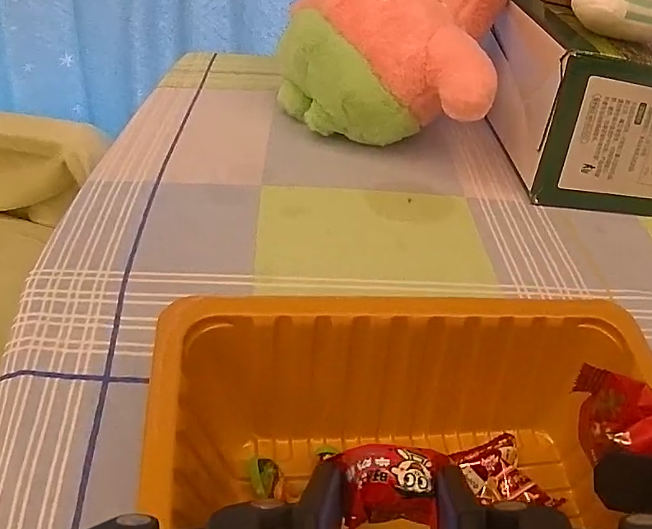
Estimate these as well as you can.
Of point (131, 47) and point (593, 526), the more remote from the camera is point (131, 47).
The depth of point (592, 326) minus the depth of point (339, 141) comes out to -22.9 cm.
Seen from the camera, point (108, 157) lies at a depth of 45.8 cm.
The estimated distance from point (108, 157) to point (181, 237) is 12.6 cm.
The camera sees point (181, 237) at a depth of 38.6 cm.
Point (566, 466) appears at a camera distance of 27.1 cm.
